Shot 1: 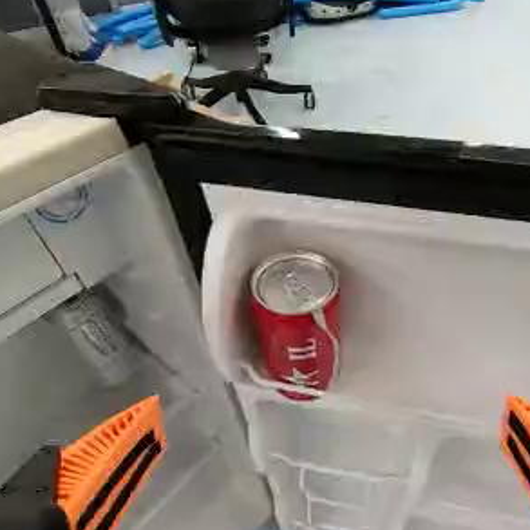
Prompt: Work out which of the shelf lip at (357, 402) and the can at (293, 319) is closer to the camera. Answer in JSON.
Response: {"result": "can"}

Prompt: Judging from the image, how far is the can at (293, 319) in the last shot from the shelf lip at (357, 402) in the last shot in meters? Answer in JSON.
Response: {"result_m": 0.093}

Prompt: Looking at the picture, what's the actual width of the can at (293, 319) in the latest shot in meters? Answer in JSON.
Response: {"result_m": 0.054}

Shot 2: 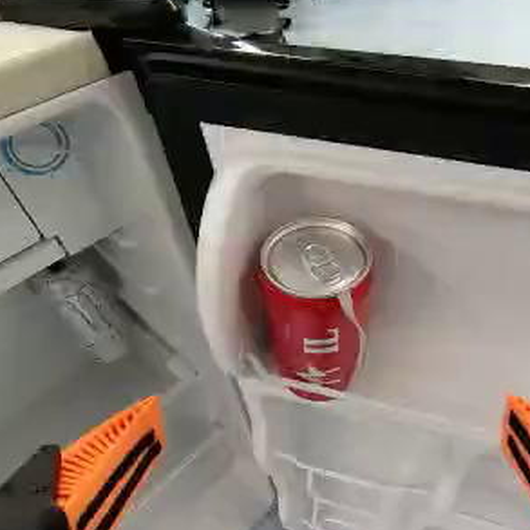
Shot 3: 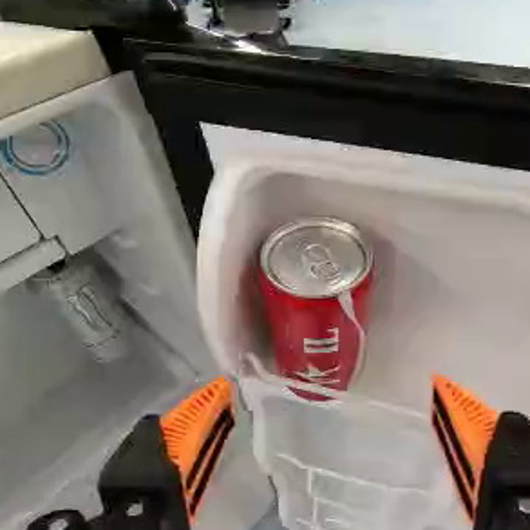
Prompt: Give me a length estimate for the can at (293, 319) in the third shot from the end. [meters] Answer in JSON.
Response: {"result_m": 0.101}

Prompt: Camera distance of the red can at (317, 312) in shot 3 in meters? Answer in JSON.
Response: {"result_m": 0.201}

